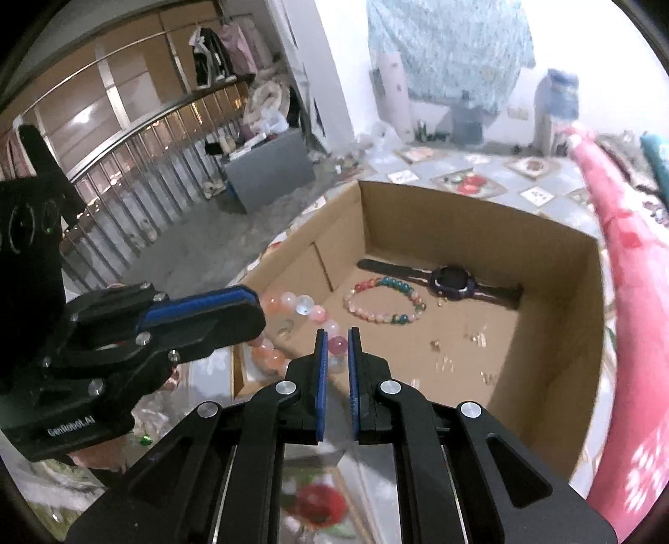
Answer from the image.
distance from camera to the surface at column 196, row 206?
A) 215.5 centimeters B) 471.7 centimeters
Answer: A
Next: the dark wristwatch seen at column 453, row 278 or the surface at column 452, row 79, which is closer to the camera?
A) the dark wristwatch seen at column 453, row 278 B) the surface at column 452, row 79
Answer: A
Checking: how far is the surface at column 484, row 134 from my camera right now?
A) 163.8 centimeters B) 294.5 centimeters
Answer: A
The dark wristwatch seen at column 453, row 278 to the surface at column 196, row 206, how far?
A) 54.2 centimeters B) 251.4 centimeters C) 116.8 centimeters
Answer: B
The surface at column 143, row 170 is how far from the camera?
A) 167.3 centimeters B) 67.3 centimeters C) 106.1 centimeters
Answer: A
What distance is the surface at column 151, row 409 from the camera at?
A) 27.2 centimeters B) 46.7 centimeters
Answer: A
